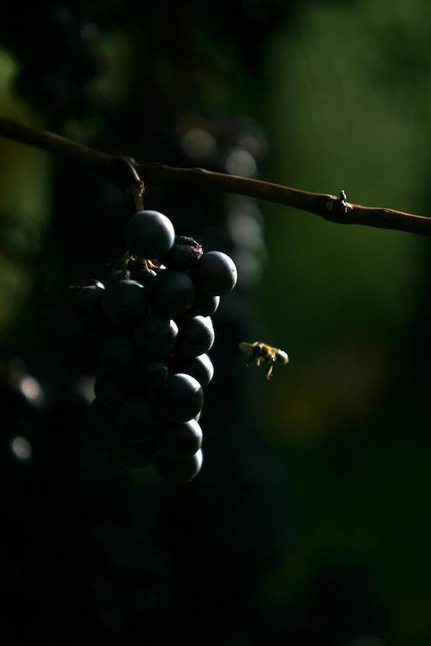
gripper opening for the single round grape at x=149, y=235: 0.015 metres
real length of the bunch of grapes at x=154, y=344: 0.077 metres
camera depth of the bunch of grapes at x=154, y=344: 0.334 metres
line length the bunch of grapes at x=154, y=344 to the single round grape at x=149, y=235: 0.033 metres
